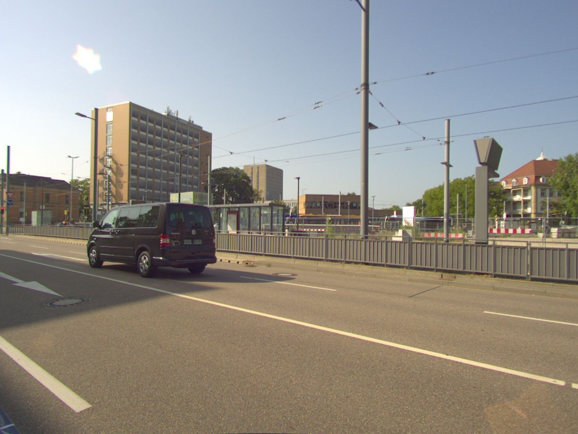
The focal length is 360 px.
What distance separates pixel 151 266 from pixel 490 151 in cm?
924

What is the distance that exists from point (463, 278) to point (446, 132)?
501 inches

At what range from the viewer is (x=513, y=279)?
929 cm

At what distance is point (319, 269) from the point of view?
1215 cm

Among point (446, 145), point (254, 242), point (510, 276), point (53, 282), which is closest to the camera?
point (53, 282)

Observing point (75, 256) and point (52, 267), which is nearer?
point (52, 267)

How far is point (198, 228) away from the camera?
873 cm

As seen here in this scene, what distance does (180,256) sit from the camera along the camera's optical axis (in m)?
8.36

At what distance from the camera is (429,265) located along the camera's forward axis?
10558mm

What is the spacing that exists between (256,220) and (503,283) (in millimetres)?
21219

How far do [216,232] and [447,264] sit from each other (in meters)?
6.36

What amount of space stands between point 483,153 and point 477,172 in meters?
0.52

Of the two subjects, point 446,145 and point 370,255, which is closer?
point 370,255

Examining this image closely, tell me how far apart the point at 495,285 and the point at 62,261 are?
14.0m

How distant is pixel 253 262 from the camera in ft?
45.8

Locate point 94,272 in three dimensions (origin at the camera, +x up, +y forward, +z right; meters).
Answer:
(-1.54, 9.97, -5.57)

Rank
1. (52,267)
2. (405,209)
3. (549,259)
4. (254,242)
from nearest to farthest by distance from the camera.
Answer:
(549,259) < (52,267) < (254,242) < (405,209)

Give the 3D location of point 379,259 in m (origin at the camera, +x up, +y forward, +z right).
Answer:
(-1.27, 11.43, 2.81)

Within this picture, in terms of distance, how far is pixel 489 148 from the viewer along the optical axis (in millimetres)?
9954

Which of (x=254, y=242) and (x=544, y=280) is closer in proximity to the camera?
(x=544, y=280)

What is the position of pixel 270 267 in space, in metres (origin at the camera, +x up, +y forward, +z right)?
(-1.80, 13.21, -0.68)

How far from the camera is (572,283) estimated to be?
28.5ft

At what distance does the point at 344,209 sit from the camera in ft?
256
